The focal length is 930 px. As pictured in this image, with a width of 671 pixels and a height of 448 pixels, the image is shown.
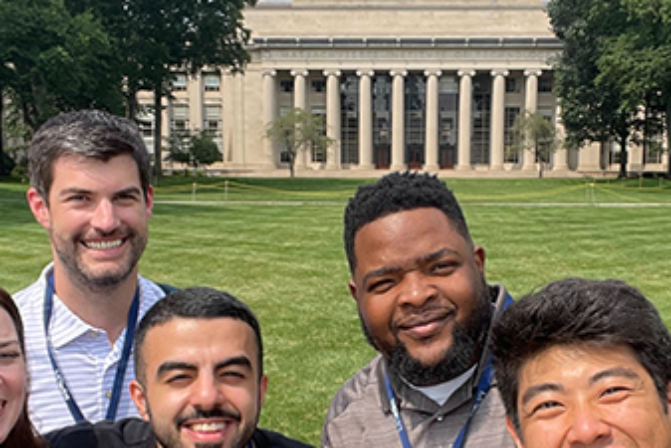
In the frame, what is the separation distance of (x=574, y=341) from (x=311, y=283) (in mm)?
13791

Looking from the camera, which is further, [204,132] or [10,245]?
[204,132]

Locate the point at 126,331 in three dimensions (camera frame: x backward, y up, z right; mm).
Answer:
(-4181, -486, -933)

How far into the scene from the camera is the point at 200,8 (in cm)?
5144

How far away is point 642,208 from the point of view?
34429 millimetres

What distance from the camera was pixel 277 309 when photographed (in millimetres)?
13746

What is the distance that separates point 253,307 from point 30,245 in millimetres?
9424

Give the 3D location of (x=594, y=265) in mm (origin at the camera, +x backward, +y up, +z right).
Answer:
(-17992, -825, 5101)

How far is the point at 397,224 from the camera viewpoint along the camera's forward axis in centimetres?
342

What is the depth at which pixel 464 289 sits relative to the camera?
3.34 meters

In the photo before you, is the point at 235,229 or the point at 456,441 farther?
the point at 235,229

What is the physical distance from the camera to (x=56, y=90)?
42.1 meters

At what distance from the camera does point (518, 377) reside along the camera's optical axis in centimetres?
251

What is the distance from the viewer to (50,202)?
4.24 m

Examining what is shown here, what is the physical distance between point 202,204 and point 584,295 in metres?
36.6

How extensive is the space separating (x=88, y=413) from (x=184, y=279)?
12.6 meters

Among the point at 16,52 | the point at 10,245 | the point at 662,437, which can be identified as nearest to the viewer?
the point at 662,437

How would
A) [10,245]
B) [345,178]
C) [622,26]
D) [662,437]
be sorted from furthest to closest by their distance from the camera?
[345,178] → [622,26] → [10,245] → [662,437]

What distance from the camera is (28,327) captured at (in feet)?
13.7

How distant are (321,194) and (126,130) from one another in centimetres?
4501

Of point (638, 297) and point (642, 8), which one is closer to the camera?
point (638, 297)

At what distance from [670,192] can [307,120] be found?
123 ft

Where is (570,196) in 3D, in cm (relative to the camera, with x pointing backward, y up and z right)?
(-4575, 136, 1168)
